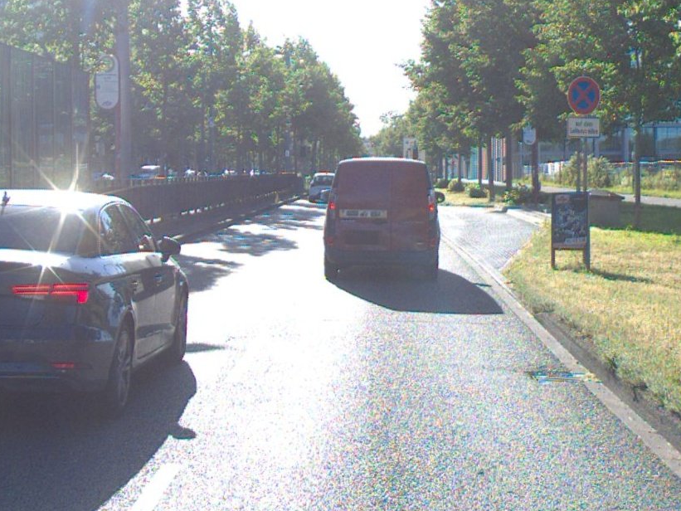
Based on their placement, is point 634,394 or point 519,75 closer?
point 634,394

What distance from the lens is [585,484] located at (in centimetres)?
700

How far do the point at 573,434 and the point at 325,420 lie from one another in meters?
1.62

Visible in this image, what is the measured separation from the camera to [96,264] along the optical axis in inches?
325

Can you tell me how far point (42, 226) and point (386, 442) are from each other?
2.39 metres

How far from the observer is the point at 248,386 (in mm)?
10125

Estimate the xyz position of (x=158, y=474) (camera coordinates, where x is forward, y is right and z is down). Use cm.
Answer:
(708, -95, 108)

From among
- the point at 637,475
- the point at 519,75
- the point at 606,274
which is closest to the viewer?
the point at 637,475

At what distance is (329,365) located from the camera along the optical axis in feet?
36.7

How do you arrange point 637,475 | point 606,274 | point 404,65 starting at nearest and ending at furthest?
1. point 637,475
2. point 606,274
3. point 404,65

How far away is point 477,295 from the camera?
1756 cm

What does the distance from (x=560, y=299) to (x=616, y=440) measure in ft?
22.1

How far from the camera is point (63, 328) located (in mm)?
7703

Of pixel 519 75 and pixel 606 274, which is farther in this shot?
pixel 519 75

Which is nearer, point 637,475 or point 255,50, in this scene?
point 637,475

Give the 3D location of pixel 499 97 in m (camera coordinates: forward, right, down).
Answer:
(52.47, 6.29, -5.95)

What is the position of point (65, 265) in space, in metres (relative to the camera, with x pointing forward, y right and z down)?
(7.83, -1.59, 0.05)

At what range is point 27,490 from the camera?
6784mm

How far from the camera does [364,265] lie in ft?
66.2

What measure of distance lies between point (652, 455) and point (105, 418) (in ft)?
10.6

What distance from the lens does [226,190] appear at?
43538 millimetres

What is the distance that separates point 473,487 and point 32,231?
3050mm

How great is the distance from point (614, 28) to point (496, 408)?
2471 centimetres
